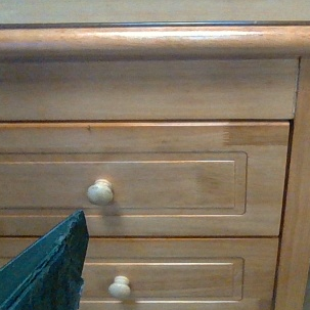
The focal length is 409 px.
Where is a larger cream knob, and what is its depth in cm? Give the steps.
Location: (100, 191)
Opposite edges: (100, 179), (100, 205)
Span in pixels = 205 - 179 = 26 px
Real span: about 2.5 cm
Depth = focal length * real span / span in pixels = 409 * 2.5 / 26 = 39.3 cm
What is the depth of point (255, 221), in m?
0.439
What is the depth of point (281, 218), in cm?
44.7
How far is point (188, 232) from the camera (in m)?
0.450
